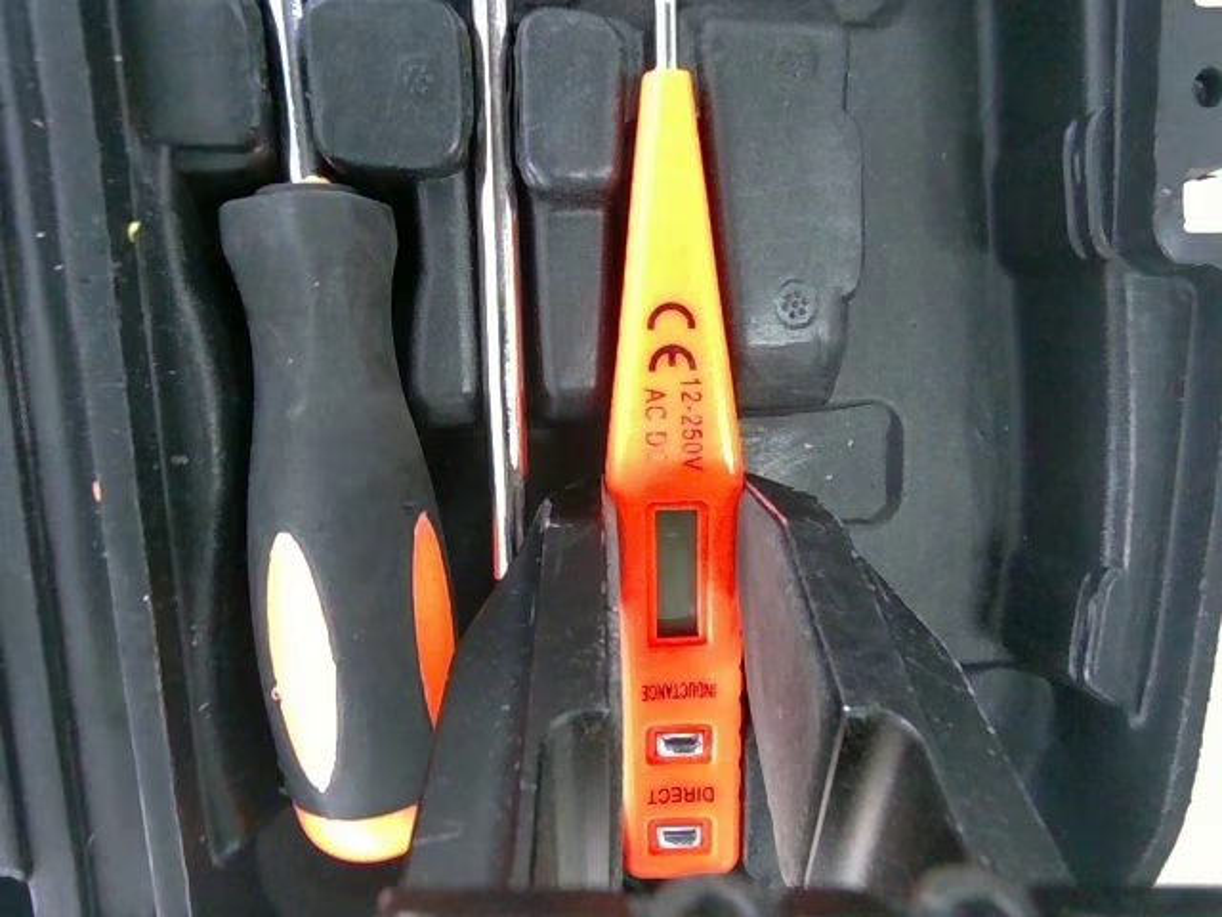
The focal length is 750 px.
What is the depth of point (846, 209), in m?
0.094
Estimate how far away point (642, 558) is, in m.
0.095
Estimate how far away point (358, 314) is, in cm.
8.6
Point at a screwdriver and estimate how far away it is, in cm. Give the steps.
Pixel: (350, 587)
Opposite edges: (252, 438), (412, 422)
Apparent size = √((412 − 252)² + (438 − 422)²) = 161 px
Actual size ≈ 1.8 cm
Depth = focal length × actual size ÷ apparent size = 750 × 1.8 ÷ 161 = 8.4 cm
